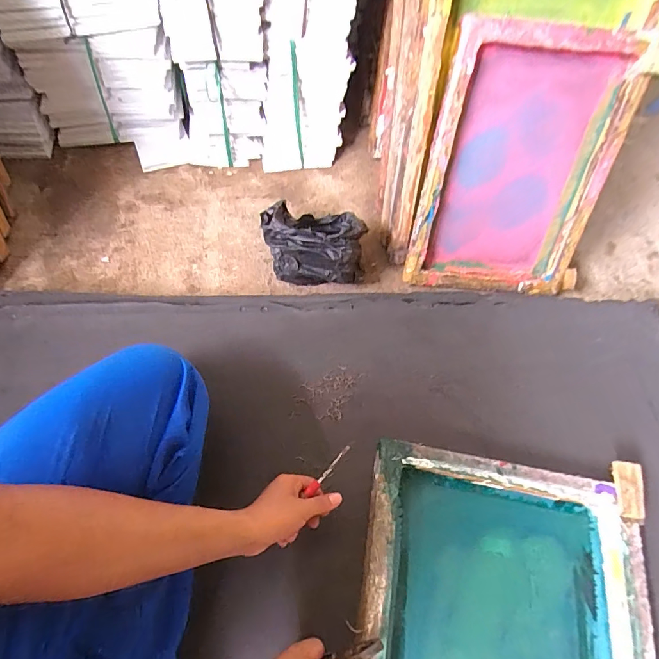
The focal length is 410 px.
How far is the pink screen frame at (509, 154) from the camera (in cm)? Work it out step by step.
Edges: (559, 23), (499, 289)
True size ≈ 46.5 cm
Apparent size = √((559 − 499)² + (289 − 23)²) = 273 px
Depth = focal length × true size / apparent size = 410 × 46.5 / 273 = 69.8 cm
